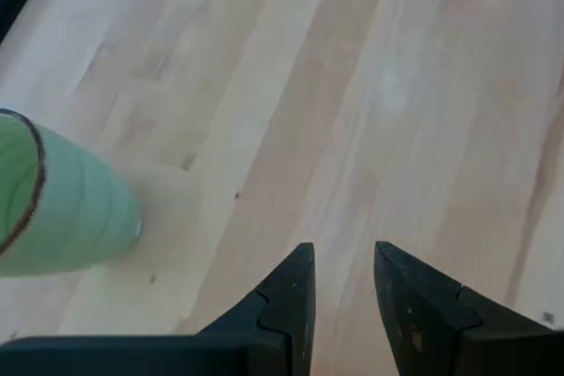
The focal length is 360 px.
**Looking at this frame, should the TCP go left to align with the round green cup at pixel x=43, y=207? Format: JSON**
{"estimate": true}

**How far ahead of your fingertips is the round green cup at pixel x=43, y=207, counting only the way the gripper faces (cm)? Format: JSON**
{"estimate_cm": 6.4}

